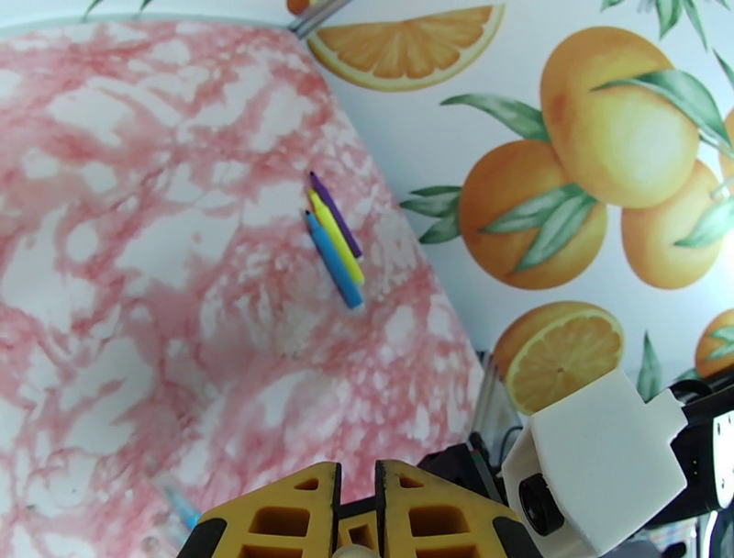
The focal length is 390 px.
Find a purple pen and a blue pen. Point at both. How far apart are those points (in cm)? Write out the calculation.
Purple pen: pixel (319, 186), depth ~ 44.4 cm
Blue pen: pixel (348, 287), depth ~ 42.4 cm
Offset in the image plane ~ 12.2 cm
Depth offset = 44.4 - 42.4 = 2.0 cm
Total distance = sqrt(offset in the image plane**2 + depth offset**2) = sqrt(12.2**2 + 2.0**2) = 12.4 cm
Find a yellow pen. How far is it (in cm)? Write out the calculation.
Pixel: (322, 212)
Edges: (310, 191), (362, 282)
Size in the image = sqrt((362 - 310)**2 + (282 - 191)**2) = 105 px
Actual size ~ 11.9 cm
Distance from the camera = focal length * actual size / size in the image = 390 * 11.9 / 105 = 44.2 cm
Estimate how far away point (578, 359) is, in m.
0.673
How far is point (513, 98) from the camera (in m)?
0.527
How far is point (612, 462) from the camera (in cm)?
6.1
